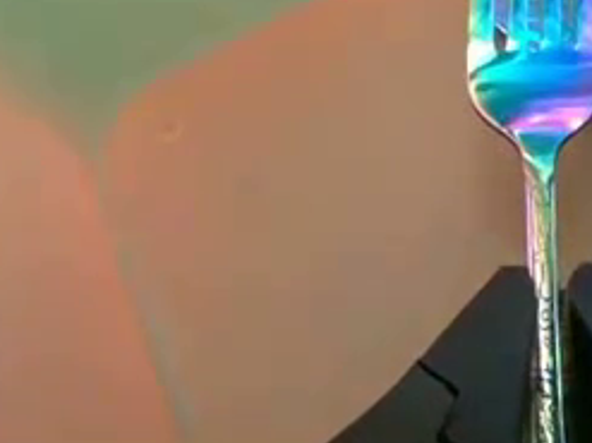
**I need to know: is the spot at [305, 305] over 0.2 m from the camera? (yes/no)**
no

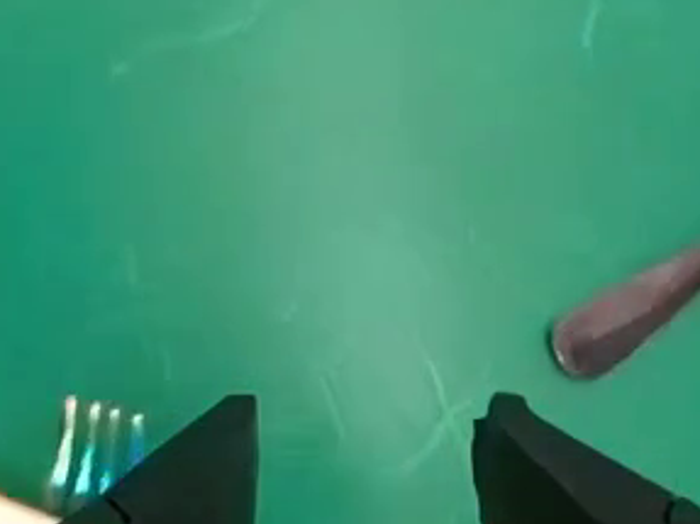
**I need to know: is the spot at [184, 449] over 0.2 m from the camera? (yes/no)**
no

